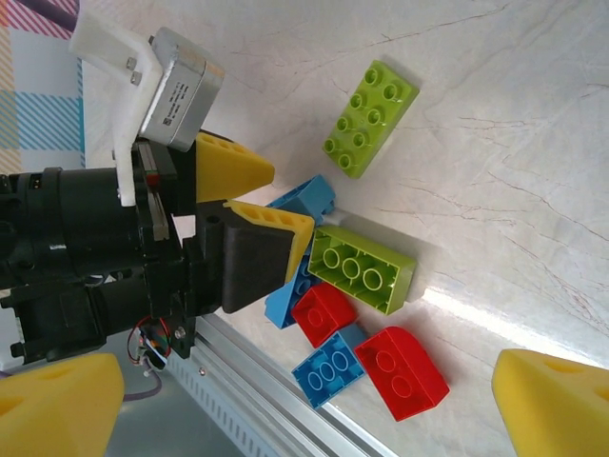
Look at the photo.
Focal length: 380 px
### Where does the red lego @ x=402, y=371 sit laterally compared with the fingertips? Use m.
0.057 m right

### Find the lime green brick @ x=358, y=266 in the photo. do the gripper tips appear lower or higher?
lower

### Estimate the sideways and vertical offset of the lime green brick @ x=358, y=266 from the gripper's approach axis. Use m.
0.033 m right / 0.046 m down

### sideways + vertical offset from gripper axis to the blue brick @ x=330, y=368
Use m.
0.019 m right / 0.128 m down

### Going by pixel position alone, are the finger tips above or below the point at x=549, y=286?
below

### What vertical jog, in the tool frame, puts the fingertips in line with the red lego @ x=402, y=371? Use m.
0.095 m down

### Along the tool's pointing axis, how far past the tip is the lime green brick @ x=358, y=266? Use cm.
approximately 12.3 cm

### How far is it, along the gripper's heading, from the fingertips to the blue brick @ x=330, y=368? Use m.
approximately 0.121 m

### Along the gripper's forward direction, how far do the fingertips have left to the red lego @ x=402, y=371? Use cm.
approximately 8.8 cm

